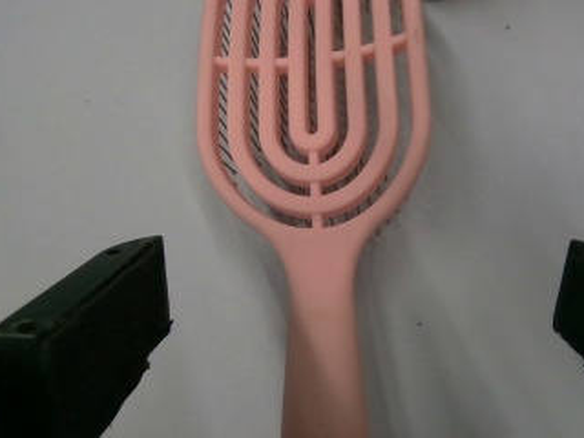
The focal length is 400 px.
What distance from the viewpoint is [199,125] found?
127 millimetres

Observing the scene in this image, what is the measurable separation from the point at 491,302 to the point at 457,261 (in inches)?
0.71

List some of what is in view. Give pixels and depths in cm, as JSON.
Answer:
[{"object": "hairbrush", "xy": [316, 183], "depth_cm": 12.2}]

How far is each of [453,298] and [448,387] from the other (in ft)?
0.099

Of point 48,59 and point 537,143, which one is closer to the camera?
point 537,143

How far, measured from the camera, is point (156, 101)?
0.561 feet

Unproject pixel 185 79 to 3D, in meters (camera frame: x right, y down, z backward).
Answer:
(-0.045, -0.059, -0.172)

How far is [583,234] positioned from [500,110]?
0.056m

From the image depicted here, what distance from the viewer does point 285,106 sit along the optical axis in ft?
0.444

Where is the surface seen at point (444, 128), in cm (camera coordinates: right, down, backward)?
(6.0, -3.6, -15.3)

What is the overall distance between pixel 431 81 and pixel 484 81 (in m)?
0.021

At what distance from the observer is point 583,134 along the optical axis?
14.5 centimetres

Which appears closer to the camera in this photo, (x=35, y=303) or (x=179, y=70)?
(x=35, y=303)

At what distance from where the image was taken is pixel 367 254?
0.145m

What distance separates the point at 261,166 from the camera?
5.01 inches

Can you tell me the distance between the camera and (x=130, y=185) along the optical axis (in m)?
0.163

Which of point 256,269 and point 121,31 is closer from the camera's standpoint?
point 256,269

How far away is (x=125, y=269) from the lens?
3.01 inches
